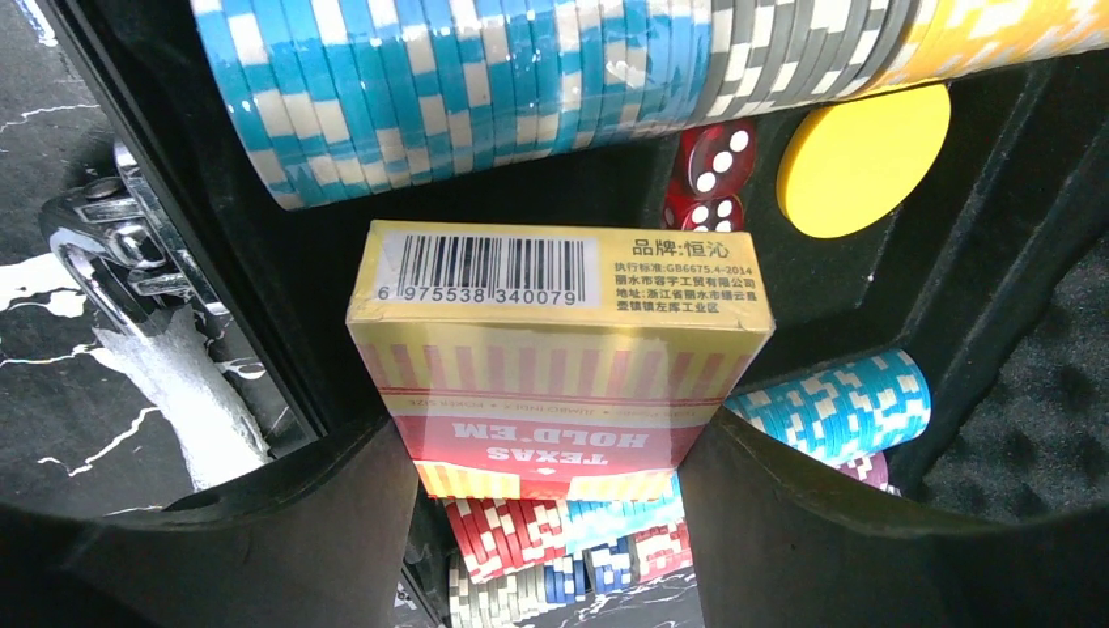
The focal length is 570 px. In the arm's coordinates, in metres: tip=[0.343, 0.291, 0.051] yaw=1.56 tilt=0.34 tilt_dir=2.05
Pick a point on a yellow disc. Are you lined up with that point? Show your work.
Yellow disc: at (865, 144)
Going straight down, the gripper lands at: (525, 386)
Offset right in the image ≈ 0.099 m
Offset up in the image ≈ 0.048 m
Image right, in the arm's axes = (cos(yaw), sin(yaw)) = (cos(1.56), sin(1.56)) = (0.011, 1.000)
Image up, in the arm's axes = (-sin(yaw), cos(yaw)) = (-1.000, 0.011)
Move = offset right × image right + offset up × image up = 0.099 × (0.011, 1.000) + 0.048 × (-1.000, 0.011) = (-0.047, 0.100) m
Target = tip + move = (0.343, 0.291) + (-0.047, 0.100) = (0.296, 0.391) m
Distance to move = √((-0.047)² + 0.100²) = 0.110 m
Lined up (within 0.02 m)? 0.110 ≥ 0.02, so no
